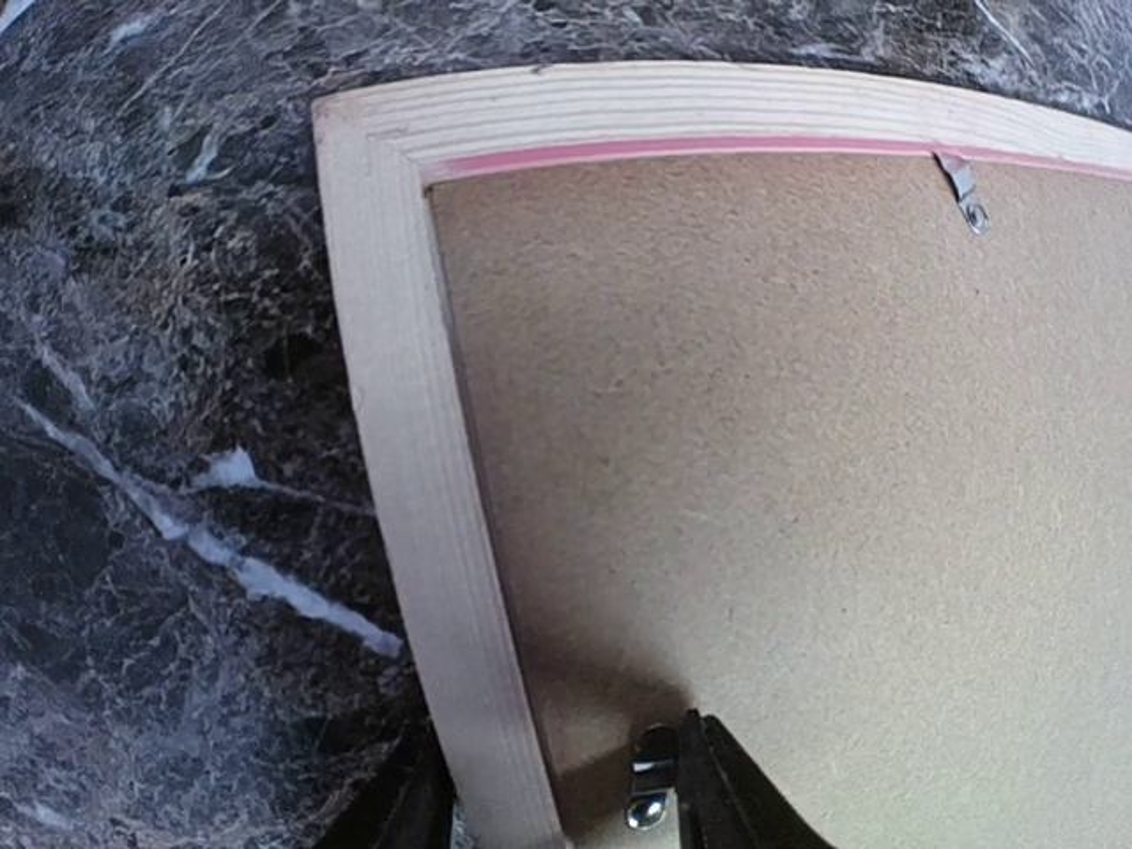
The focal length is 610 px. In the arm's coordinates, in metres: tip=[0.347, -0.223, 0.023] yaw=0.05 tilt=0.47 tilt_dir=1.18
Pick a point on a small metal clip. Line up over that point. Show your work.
Small metal clip: pixel (957, 168)
Spot straight below the gripper: (562, 743)
Gap right in the image ≈ 0.092 m
Gap up in the image ≈ 0.111 m
Image right, in the arm's axes = (cos(yaw), sin(yaw)) = (cos(0.05), sin(0.05)) = (0.999, 0.050)
Image up, in the arm's axes = (-sin(yaw), cos(yaw)) = (-0.050, 0.999)
Move = gap right * image right + gap up * image up = 0.092 * (0.999, 0.050) + 0.111 * (-0.050, 0.999) = (0.086, 0.115) m
New position = tip + move = (0.347, -0.223) + (0.086, 0.115) = (0.433, -0.108) m
Distance to move = sqrt(0.086^2 + 0.115^2) = 0.144 m
Lined up already (within 0.02 m)? 0.144 >= 0.02, so no
